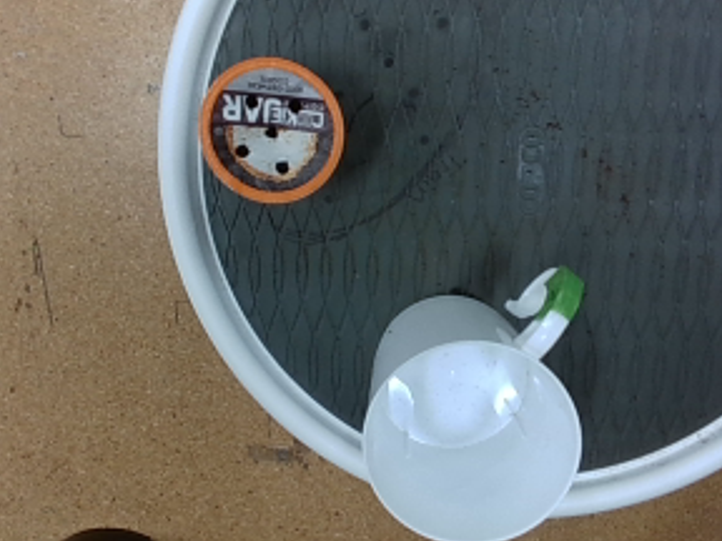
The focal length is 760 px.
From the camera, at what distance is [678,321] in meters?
0.328

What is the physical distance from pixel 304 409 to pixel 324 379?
0.051ft

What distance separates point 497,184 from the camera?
31.6 centimetres

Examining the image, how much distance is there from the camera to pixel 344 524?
553 millimetres

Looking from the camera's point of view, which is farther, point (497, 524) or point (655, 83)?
point (655, 83)

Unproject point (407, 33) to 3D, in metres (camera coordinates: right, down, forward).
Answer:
(0.018, -0.093, 0.303)

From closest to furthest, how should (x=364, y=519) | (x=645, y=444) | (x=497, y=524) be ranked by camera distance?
(x=497, y=524) < (x=645, y=444) < (x=364, y=519)

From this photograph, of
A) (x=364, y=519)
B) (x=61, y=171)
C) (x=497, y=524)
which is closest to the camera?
(x=497, y=524)

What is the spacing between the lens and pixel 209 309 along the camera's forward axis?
0.320 metres

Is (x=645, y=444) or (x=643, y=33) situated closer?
(x=643, y=33)

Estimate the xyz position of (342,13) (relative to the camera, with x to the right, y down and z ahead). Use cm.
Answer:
(-0.7, -10.0, 30.1)

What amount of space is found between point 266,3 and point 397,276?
0.121 meters

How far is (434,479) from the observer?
0.968 ft

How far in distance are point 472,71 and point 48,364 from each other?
370 mm

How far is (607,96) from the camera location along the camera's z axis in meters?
0.307

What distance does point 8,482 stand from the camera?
21.77 inches

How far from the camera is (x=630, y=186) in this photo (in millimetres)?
316

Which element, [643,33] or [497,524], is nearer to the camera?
[497,524]

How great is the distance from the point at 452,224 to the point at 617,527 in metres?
0.337

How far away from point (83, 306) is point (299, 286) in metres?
0.249

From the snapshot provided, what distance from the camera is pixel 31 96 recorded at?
48.5cm

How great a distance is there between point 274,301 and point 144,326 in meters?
0.222

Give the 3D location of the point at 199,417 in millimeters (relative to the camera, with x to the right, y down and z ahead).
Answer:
(-112, 102, 536)
